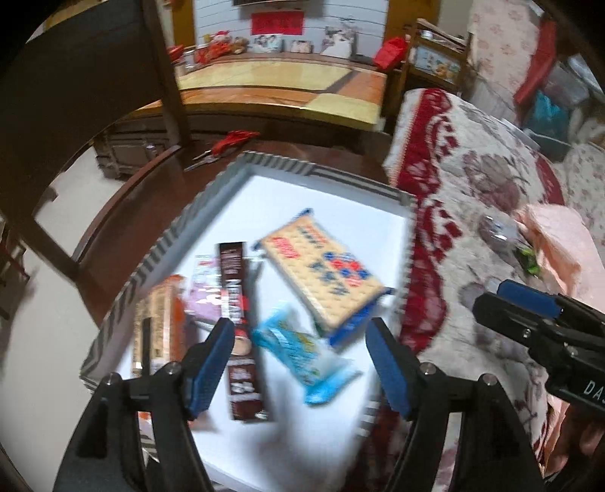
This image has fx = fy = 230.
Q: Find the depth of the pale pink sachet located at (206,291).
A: Estimated at 18.1 centimeters.
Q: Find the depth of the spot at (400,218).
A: Estimated at 25.9 centimeters.
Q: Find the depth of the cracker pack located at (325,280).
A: Estimated at 17.8 centimeters.
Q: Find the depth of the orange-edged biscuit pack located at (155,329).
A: Estimated at 14.6 centimeters.
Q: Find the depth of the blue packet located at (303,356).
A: Estimated at 15.1 centimeters.
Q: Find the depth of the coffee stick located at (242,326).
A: Estimated at 16.7 centimeters.
